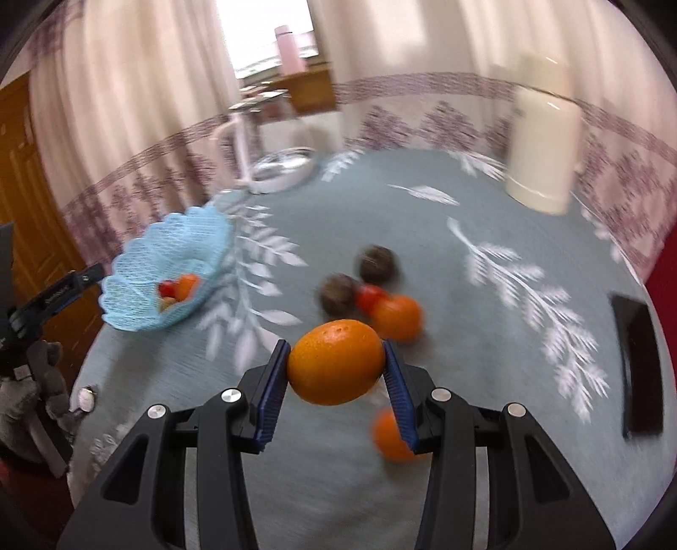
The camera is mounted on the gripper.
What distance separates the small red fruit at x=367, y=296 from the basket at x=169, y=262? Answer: 0.319 metres
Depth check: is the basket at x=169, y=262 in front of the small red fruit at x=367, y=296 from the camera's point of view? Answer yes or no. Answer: No
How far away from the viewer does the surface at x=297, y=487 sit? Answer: 0.134 metres
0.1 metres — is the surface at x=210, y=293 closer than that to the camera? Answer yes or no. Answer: No
